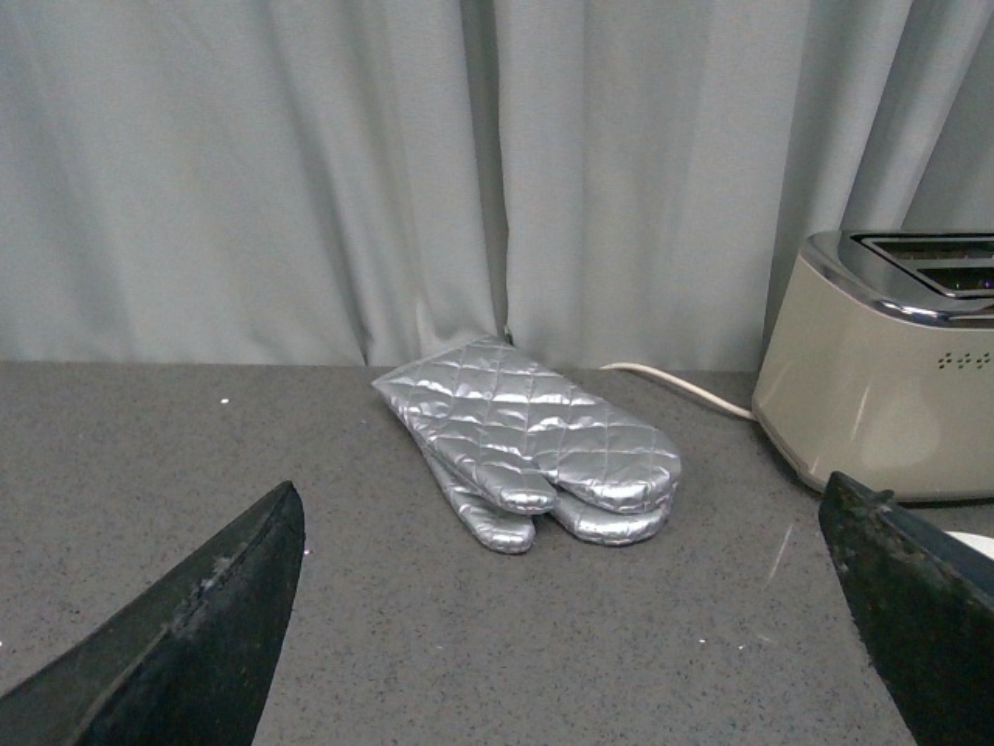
What's the distance from the claw tips to the toaster, in cm?
Answer:
42.6
